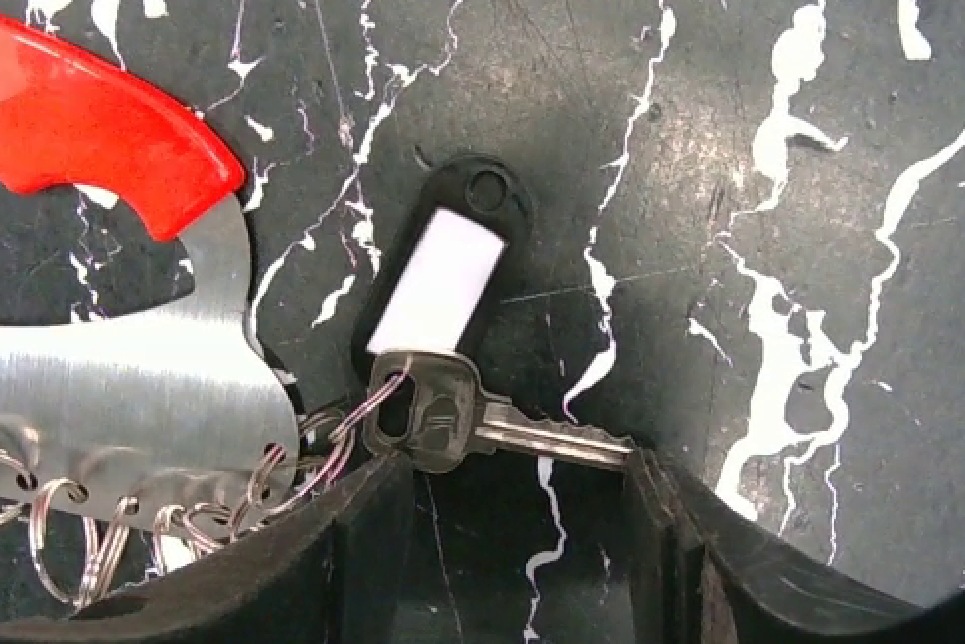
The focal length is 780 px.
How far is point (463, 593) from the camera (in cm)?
15.9
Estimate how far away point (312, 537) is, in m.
0.095
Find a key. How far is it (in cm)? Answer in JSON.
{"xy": [459, 418], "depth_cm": 14.6}
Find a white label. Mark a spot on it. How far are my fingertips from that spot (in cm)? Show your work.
Where the fingertips would meet: at (516, 463), depth ≈ 14.9 cm
White label: at (453, 259), depth ≈ 14.1 cm
Forward = object depth - fingertip depth = 14.1 - 14.9 = -0.8 cm
Right of the fingertips ≈ -1.1 cm
Down from the fingertips ≈ -3.8 cm
Distance = √(forward² + right² + down²) = √((-0.8)² + (-1.1)² + (-3.8)²) = 4.0 cm
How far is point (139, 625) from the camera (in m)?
0.063
